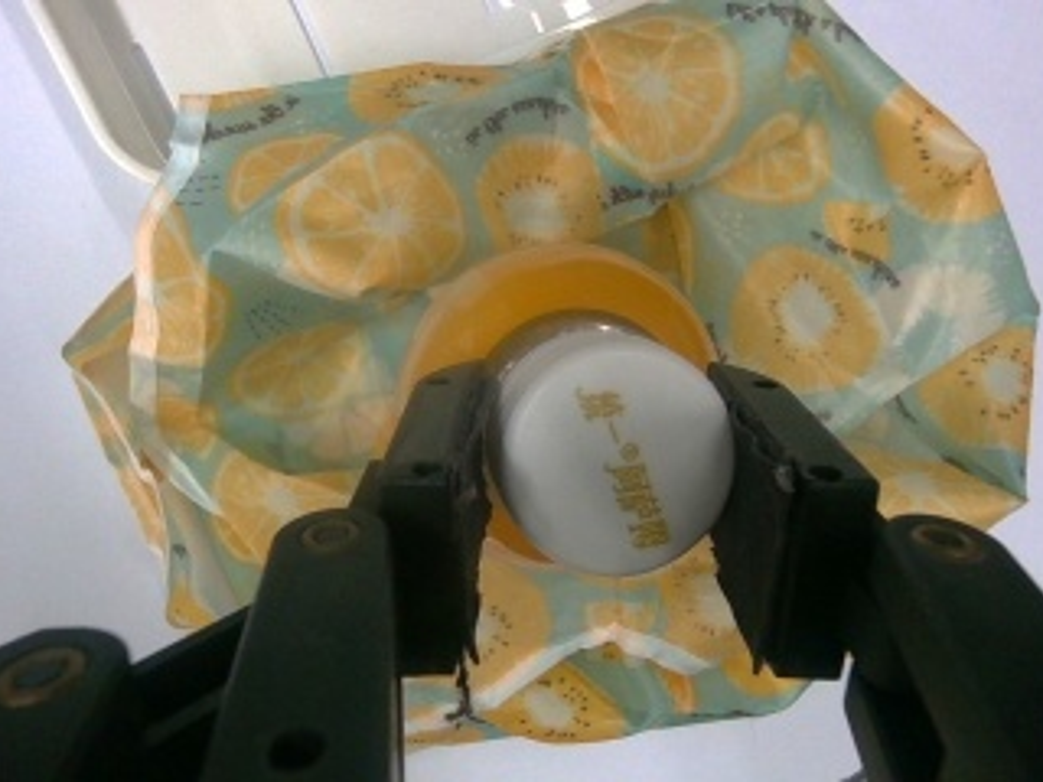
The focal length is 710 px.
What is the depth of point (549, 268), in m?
0.13
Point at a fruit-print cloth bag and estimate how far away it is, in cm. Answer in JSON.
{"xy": [708, 138], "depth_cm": 20.9}
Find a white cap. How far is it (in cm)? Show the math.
Position in the image: (614, 457)
Opposite edges: (612, 330), (612, 575)
Span in the image = 575 - 330 = 245 px
True span ≈ 3.1 cm
Depth = focal length × true span / span in the image = 710 × 3.1 / 245 = 9.0 cm
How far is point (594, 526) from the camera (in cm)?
8.9
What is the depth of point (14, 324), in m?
0.24
